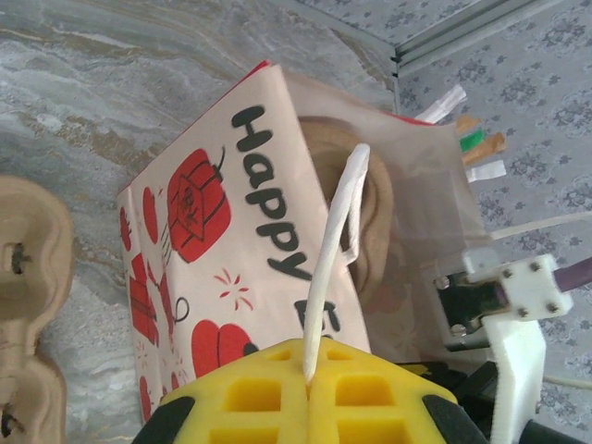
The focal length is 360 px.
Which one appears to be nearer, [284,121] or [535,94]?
[284,121]

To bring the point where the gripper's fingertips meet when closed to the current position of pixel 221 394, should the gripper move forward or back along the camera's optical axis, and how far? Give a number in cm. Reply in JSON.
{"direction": "back", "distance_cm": 2.8}

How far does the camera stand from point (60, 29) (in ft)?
1.008

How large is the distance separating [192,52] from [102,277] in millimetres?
248

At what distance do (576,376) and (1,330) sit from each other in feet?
2.141

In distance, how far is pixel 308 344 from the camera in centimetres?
7.3

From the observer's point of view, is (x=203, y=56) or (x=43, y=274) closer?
(x=43, y=274)

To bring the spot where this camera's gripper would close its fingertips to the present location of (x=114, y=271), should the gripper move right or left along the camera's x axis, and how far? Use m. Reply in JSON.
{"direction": "left", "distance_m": 0.165}

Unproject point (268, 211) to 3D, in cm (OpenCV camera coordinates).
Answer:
(-1.5, -0.5, 16.9)

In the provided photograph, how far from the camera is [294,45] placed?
479 mm

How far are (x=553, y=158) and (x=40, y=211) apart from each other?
610 mm

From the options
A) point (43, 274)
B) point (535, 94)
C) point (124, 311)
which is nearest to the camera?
point (43, 274)

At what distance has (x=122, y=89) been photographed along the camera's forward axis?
335 millimetres

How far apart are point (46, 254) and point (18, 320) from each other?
0.044 m

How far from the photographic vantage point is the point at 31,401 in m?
0.235

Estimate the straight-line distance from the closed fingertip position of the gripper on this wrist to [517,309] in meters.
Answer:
0.081

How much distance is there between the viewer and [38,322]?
0.231 m

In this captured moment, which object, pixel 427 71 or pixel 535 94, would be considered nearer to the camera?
pixel 535 94

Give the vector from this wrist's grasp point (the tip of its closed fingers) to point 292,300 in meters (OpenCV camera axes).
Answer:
(-0.005, 0.000, 0.072)

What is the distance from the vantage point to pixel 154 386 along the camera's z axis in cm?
28.2

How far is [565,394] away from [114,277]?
23.92 inches

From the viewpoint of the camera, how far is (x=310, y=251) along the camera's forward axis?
0.526 feet

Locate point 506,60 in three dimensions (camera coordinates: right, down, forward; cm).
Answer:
(32.1, -25.2, 55.9)

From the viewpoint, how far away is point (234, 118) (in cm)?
17.3

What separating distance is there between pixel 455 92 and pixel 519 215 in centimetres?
30.8

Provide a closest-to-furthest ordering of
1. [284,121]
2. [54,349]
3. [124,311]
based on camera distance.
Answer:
1. [284,121]
2. [54,349]
3. [124,311]

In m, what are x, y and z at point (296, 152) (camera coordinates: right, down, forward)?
(-0.002, -0.031, 0.159)
